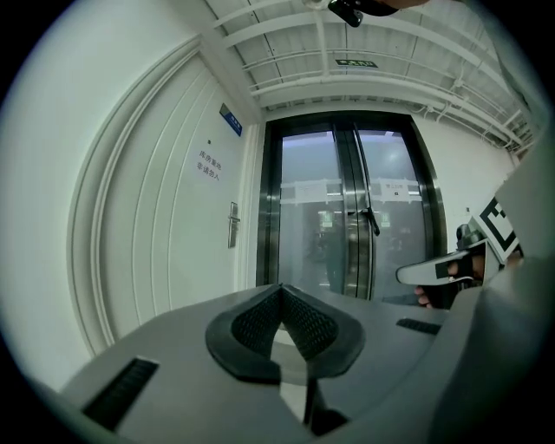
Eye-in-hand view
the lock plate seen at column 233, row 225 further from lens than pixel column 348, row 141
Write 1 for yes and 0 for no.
0
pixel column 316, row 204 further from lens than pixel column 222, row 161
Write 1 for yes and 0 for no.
1
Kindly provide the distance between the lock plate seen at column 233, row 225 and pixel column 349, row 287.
113.5 centimetres
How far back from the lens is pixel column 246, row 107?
101.2 centimetres
